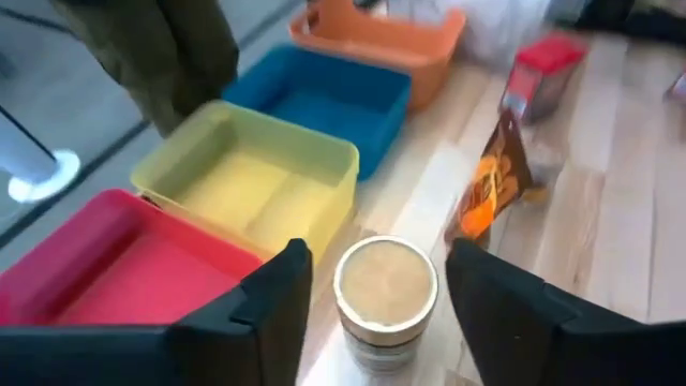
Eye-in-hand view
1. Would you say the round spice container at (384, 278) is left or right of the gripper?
right
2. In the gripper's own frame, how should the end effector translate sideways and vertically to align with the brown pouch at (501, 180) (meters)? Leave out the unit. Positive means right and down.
0.104, 0.021
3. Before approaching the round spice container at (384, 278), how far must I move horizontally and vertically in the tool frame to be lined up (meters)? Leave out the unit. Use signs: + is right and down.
0.012, 0.062
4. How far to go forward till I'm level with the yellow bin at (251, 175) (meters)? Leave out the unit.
0.299
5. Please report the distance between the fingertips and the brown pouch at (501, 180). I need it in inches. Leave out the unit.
7.2
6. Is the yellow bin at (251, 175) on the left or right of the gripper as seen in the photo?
left
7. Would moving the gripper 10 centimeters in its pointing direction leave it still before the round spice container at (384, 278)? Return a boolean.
false
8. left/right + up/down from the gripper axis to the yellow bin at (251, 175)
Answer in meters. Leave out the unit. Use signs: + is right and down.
-0.124, 0.062
